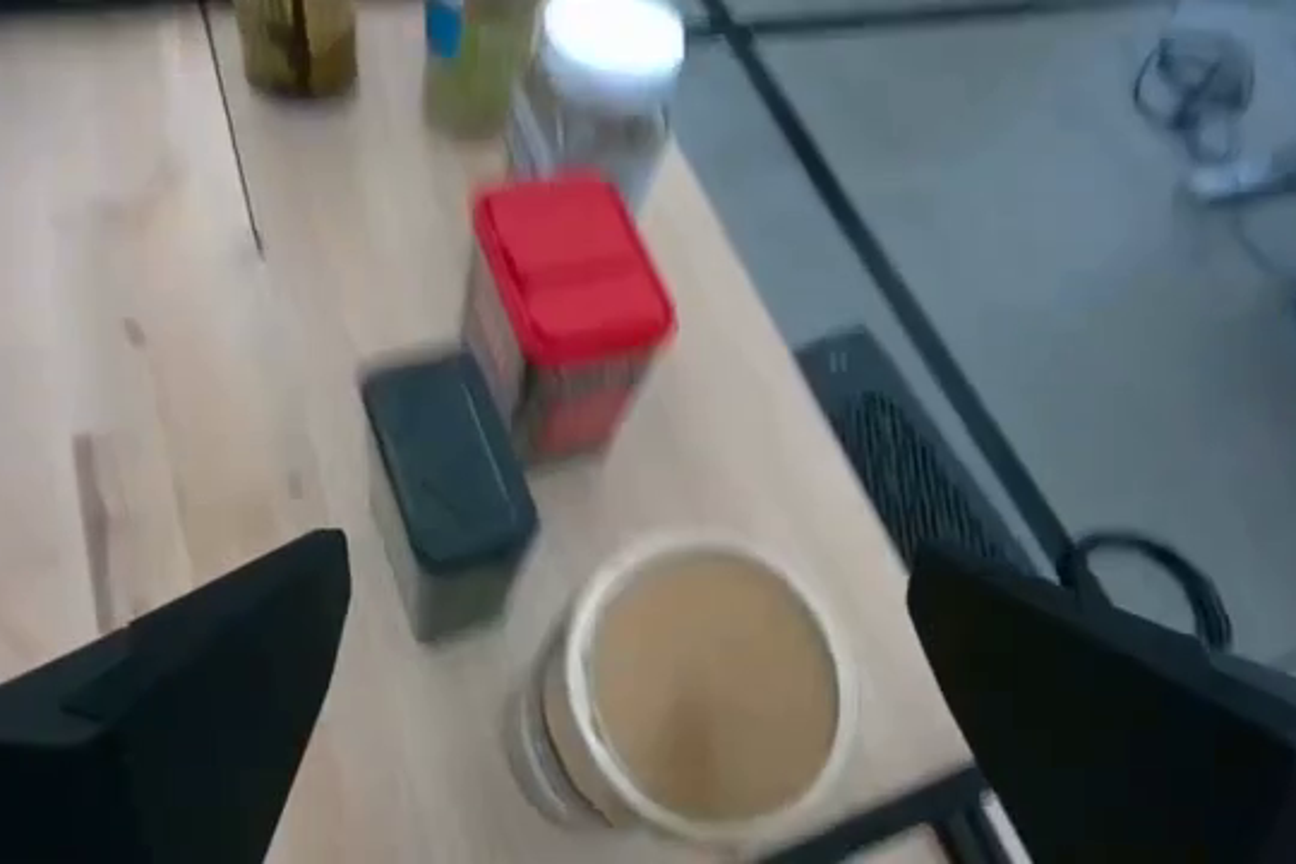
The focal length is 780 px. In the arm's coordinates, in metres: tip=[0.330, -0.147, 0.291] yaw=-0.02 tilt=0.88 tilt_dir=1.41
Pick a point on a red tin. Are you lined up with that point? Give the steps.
Red tin: pixel (570, 303)
Spot straight below the gripper: (578, 647)
Gap right in the picture: about 0.003 m
Gap up in the picture: about 0.102 m
Picture right, in the arm's axes = (cos(yaw), sin(yaw)) = (cos(-0.02), sin(-0.02)) = (1.000, -0.020)
Picture up, in the arm's axes = (-sin(yaw), cos(yaw)) = (0.020, 1.000)
Move = gap right * picture right + gap up * picture up = 0.003 * (1.000, -0.020) + 0.102 * (0.020, 1.000) = (0.005, 0.102) m
Target = tip + move = (0.330, -0.147) + (0.005, 0.102) = (0.335, -0.045) m
Length of the move = sqrt(0.005^2 + 0.102^2) = 0.102 m
Lined up (within 0.02 m)? 0.102 >= 0.02, so no
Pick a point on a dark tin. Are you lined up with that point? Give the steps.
Dark tin: pixel (450, 490)
Spot straight below the gripper: (578, 647)
Gap right in the picture: about -0.027 m
Gap up in the picture: about 0.041 m
Picture right, in the arm's axes = (cos(yaw), sin(yaw)) = (cos(-0.02), sin(-0.02)) = (1.000, -0.020)
Picture up, in the arm's axes = (-sin(yaw), cos(yaw)) = (0.020, 1.000)
Move = gap right * picture right + gap up * picture up = -0.027 * (1.000, -0.020) + 0.041 * (0.020, 1.000) = (-0.026, 0.042) m
Target = tip + move = (0.330, -0.147) + (-0.026, 0.042) = (0.304, -0.105) m
Length of the move = sqrt((-0.026)^2 + 0.042^2) = 0.049 m
Lined up (within 0.02 m)? 0.049 >= 0.02, so no
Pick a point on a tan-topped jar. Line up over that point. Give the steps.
Tan-topped jar: pixel (699, 685)
Spot straight below the gripper: (578, 647)
Gap right in the picture: about 0.024 m
Gap up in the picture: about -0.007 m
Picture right, in the arm's axes = (cos(yaw), sin(yaw)) = (cos(-0.02), sin(-0.02)) = (1.000, -0.020)
Picture up, in the arm's axes = (-sin(yaw), cos(yaw)) = (0.020, 1.000)
Move = gap right * picture right + gap up * picture up = 0.024 * (1.000, -0.020) + (-0.007) * (0.020, 1.000) = (0.024, -0.007) m
Target = tip + move = (0.330, -0.147) + (0.024, -0.007) = (0.354, -0.154) m
Length of the move = sqrt(0.024^2 + (-0.007)^2) = 0.025 m
Already lined up (within 0.02 m)? 0.025 >= 0.02, so no
